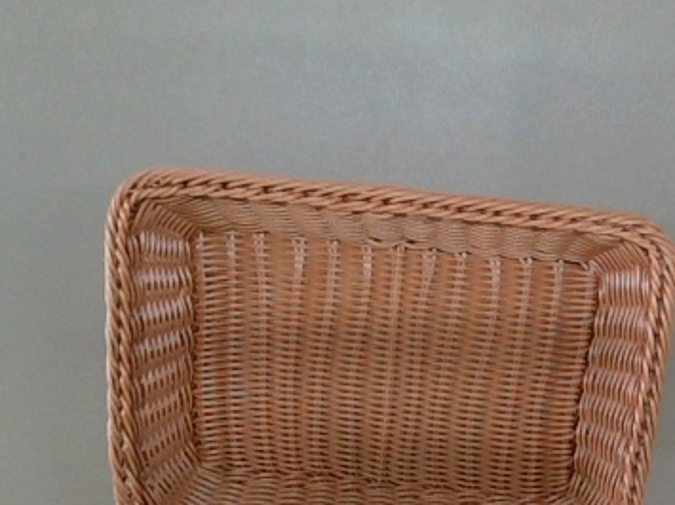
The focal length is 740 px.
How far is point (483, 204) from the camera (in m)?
0.43
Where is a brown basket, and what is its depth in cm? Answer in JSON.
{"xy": [364, 374], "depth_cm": 51.8}
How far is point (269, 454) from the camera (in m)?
0.53
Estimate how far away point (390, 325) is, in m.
0.51
